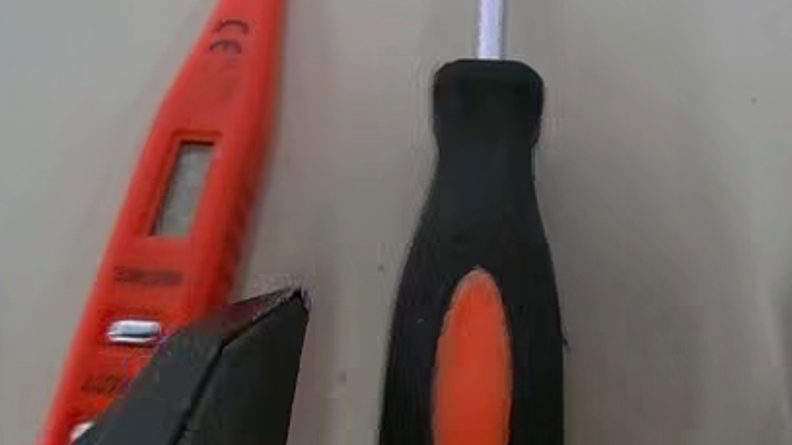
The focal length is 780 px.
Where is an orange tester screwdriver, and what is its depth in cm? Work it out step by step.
Position in the image: (180, 230)
Opposite edges: (139, 163), (252, 203)
Span in the image = √((252 - 139)² + (203 - 163)²) = 120 px
True span ≈ 1.7 cm
Distance from the camera = focal length · true span / span in the image = 780 · 1.7 / 120 = 11.1 cm
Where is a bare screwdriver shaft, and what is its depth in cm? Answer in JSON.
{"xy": [491, 22], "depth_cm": 13.4}
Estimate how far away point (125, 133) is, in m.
0.13
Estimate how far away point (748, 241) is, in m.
0.12
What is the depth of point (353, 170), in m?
0.12
